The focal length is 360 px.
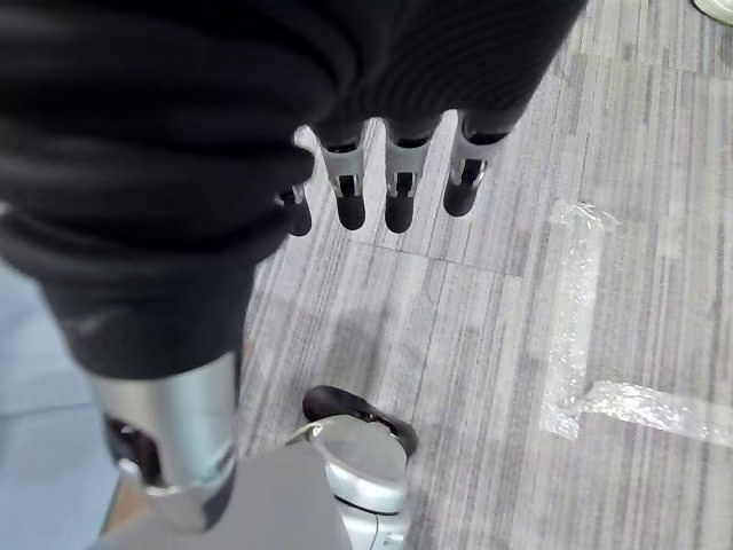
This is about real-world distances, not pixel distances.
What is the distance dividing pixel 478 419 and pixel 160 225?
59.6cm

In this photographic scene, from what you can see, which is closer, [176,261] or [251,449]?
[176,261]

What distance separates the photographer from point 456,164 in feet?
0.492

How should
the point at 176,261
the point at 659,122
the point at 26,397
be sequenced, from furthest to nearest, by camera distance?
the point at 659,122 → the point at 26,397 → the point at 176,261

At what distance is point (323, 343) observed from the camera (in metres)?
0.611

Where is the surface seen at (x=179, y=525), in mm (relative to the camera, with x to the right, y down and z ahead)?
(-43, 59, 92)

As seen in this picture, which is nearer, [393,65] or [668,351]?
[393,65]

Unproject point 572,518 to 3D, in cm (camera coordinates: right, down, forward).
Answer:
(32.0, 32.5, 51.8)

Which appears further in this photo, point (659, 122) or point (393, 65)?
point (659, 122)

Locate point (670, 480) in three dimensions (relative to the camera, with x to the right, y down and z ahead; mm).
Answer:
(459, 270, 511)

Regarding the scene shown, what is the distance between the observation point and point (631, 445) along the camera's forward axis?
1.729 ft

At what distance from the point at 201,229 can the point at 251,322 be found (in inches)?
23.73

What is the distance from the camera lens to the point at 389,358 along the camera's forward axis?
0.595 metres

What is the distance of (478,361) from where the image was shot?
22.75 inches

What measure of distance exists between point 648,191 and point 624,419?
372mm

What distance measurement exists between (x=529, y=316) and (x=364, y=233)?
0.306m

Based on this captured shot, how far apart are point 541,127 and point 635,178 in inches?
6.92

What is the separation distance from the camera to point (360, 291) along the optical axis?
62.4 cm

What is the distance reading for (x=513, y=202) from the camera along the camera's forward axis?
626 mm

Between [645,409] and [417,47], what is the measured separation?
67.3 cm

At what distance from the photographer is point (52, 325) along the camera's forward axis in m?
0.252

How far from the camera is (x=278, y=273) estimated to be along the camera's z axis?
64.7 centimetres

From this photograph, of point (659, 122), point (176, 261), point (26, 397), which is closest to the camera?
point (176, 261)
